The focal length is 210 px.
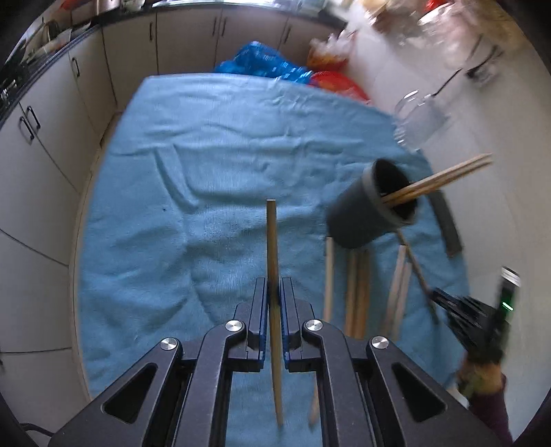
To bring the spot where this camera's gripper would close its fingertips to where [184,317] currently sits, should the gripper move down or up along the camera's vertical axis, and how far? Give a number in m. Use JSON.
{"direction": "down", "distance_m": 0.054}

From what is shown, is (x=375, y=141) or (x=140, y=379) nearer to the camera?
(x=140, y=379)

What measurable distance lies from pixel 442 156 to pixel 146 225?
78.9 cm

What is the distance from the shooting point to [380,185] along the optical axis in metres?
0.234

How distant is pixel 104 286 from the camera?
0.555 feet

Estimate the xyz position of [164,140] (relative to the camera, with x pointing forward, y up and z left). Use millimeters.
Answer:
(258, 129, 158)

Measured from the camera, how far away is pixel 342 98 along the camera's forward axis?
43.0 cm

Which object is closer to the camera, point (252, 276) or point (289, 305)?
point (289, 305)

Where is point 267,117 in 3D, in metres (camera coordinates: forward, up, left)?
(0.326, 0.191, 0.012)

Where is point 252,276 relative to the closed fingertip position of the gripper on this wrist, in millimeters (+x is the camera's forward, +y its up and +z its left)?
(93, -16, 22)

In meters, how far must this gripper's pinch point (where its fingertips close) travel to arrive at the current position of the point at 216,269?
0.105

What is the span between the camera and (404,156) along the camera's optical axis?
0.407 meters

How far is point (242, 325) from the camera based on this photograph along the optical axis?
0.074 m

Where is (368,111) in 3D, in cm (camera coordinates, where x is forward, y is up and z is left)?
(44.4, 30.4, -24.3)

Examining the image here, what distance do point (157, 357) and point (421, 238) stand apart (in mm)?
413

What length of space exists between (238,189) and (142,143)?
16.6 cm

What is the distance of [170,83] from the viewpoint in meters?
0.310

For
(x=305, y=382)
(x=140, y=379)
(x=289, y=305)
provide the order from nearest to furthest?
(x=140, y=379) → (x=289, y=305) → (x=305, y=382)

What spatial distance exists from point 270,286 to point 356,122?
0.432 m

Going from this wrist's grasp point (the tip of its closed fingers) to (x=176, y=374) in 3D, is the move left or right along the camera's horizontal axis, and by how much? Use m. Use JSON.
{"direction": "left", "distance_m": 0.031}

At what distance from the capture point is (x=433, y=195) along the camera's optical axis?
0.379 metres

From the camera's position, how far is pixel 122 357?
0.147m

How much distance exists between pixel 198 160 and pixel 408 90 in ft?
2.694

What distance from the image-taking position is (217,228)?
233mm

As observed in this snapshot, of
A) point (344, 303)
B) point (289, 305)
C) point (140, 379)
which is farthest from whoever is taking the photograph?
point (344, 303)

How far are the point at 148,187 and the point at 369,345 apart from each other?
26.8 centimetres

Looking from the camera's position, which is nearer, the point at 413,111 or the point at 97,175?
the point at 97,175
